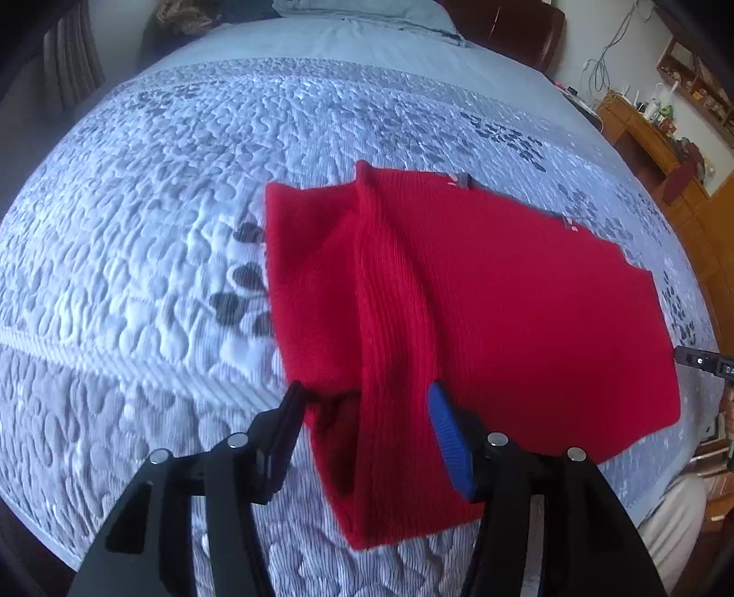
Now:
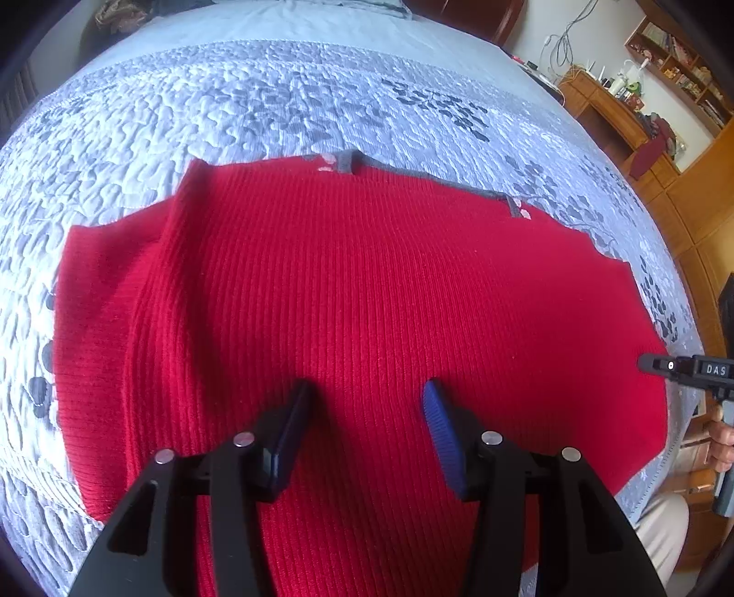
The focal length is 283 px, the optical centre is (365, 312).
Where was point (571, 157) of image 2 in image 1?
[609, 185]
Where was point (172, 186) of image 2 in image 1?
[340, 176]
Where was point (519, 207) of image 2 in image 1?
[570, 224]
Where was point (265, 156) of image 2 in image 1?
[406, 168]
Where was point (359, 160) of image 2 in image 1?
[471, 181]
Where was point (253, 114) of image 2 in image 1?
[380, 132]
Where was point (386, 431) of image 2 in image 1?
[516, 339]
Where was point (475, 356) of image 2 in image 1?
[554, 307]
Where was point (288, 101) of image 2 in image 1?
[401, 125]
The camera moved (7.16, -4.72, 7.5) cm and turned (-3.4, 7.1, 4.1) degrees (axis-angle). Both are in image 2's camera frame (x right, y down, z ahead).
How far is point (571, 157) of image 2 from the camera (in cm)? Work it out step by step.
In image 1: (609, 185)
Lens distortion: too large to triangulate
Estimated depth: about 37.2 cm
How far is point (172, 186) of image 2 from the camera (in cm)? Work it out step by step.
In image 1: (340, 176)
Lens distortion: too large to triangulate
Estimated depth: about 14.5 cm
